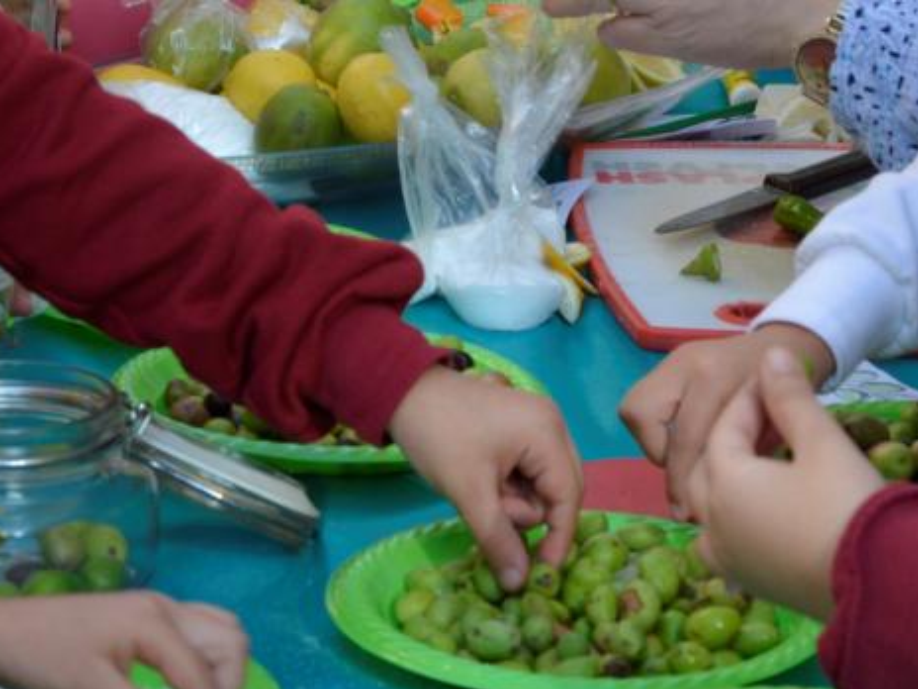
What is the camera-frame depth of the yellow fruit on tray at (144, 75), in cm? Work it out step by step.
Edges: (98, 77), (176, 78)
Actual span across the view ~ 8.8 cm
Span in pixels = sqrt((176 - 98)**2 + (78 - 77)**2) = 78 px
Focal length ~ 2270 px
Distance = focal length * actual span / span in pixels = 2270 * 8.8 / 78 = 256.1 cm
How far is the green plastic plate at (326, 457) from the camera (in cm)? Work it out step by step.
Edges: (129, 398), (534, 378)
Actual span across the view ~ 30.2 cm
Span in pixels = sqrt((534 - 129)**2 + (398 - 378)**2) = 405 px
Distance = focal length * actual span / span in pixels = 2270 * 30.2 / 405 = 169.3 cm
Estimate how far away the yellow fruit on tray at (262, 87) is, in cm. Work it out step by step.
Edges: (229, 102), (302, 57)
Actual span across the view ~ 9.2 cm
Span in pixels = sqrt((302 - 229)**2 + (102 - 57)**2) = 86 px
Distance = focal length * actual span / span in pixels = 2270 * 9.2 / 86 = 242.8 cm
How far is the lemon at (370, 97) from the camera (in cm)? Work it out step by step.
Edges: (370, 53), (370, 143)
Actual span across the view ~ 9.3 cm
Span in pixels = 143 - 53 = 90 px
Distance = focal length * actual span / span in pixels = 2270 * 9.3 / 90 = 234.6 cm
